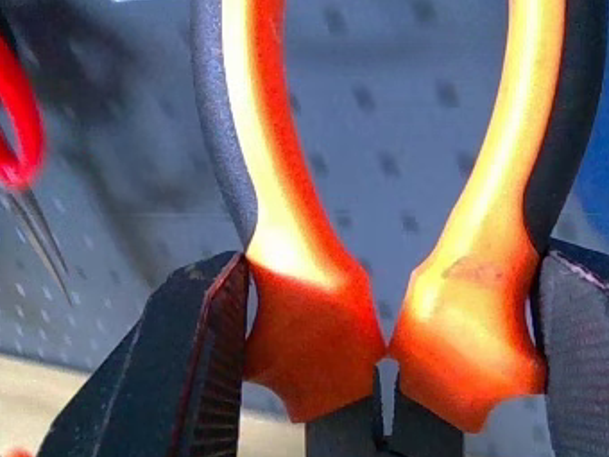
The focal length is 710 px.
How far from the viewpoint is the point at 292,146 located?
0.093 meters

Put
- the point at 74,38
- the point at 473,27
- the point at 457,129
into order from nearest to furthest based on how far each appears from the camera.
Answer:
the point at 473,27 → the point at 457,129 → the point at 74,38

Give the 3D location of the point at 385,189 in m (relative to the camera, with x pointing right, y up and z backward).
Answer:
(0.026, 0.013, -0.224)

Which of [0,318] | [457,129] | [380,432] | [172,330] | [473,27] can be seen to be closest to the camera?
[172,330]

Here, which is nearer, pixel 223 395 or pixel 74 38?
pixel 223 395

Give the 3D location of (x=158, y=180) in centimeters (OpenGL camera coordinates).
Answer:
(-5.6, 1.9, -27.2)

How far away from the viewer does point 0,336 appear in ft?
1.588

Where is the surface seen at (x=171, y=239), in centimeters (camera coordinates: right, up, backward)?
(-5.6, -0.4, -30.0)

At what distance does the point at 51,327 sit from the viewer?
428 millimetres

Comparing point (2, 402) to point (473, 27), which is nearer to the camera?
point (473, 27)

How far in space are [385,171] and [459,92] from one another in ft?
0.133

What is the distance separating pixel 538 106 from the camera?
8.5cm

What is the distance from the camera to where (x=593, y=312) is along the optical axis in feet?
0.252

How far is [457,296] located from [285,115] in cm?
3.2

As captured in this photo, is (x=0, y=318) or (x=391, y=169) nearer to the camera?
(x=391, y=169)

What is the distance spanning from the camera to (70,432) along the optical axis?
0.067 m

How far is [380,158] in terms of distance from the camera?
0.215m

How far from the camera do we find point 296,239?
0.298 ft

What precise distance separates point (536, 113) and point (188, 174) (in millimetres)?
189

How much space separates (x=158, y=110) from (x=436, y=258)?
169mm

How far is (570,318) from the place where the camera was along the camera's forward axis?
0.083 m

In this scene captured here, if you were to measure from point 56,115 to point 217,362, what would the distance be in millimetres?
216
